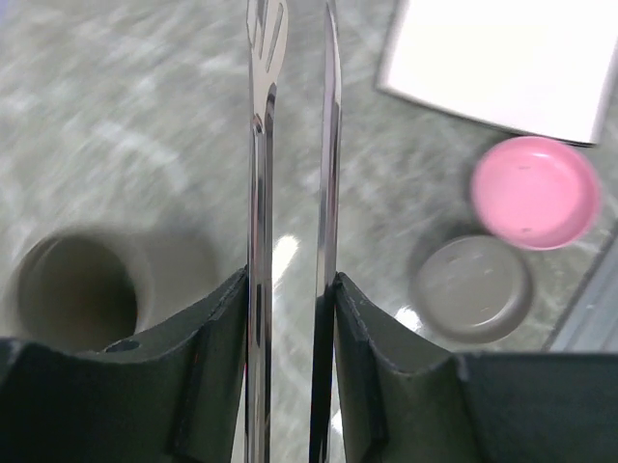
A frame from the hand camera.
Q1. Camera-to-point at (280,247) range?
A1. 40.3 cm

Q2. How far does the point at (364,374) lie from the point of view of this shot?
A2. 6.8 cm

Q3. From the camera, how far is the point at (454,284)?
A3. 38.7 cm

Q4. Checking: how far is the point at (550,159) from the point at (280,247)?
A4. 28.6 cm

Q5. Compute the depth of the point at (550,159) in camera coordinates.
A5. 37.1 cm

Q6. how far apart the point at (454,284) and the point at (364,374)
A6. 34.9 cm

